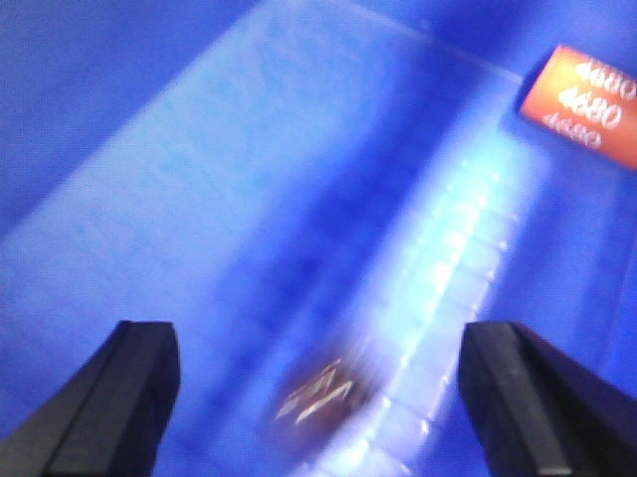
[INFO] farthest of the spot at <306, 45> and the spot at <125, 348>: the spot at <306, 45>
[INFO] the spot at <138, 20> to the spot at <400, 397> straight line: 238mm
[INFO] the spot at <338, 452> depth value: 270mm
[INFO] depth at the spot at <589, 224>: 307mm
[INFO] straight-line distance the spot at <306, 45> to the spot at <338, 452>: 275mm
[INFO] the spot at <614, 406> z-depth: 75mm
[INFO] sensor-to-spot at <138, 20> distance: 259mm
